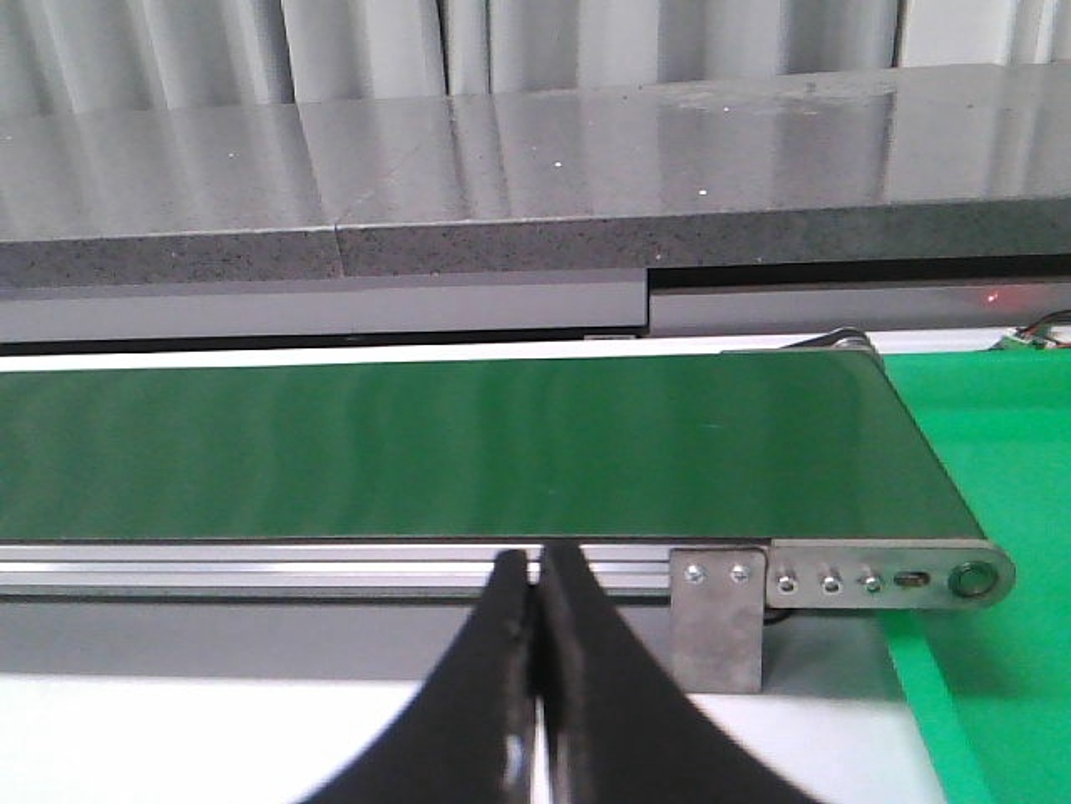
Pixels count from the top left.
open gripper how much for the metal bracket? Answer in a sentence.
The real-world width of the metal bracket is close to 3 centimeters.
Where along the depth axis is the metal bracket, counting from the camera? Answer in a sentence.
The distance from the camera to the metal bracket is 30 centimeters.
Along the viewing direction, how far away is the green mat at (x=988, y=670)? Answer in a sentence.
The camera is separated from the green mat by 32 centimeters.
